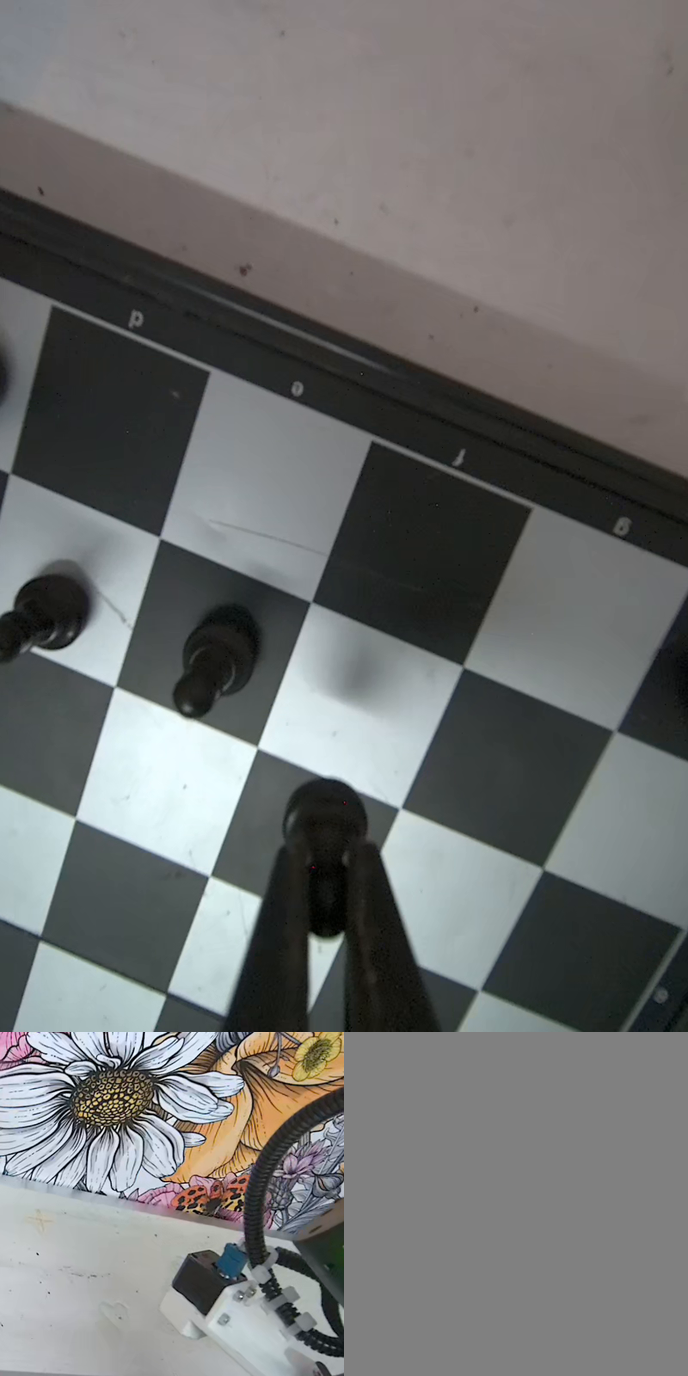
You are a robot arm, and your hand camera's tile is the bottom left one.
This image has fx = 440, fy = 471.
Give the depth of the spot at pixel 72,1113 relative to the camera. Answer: 56 cm
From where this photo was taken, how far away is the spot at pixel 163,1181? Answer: 71 cm
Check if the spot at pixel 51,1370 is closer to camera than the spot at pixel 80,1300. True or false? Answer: true
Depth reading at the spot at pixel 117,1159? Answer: 64 cm
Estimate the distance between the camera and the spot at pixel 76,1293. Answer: 48 cm
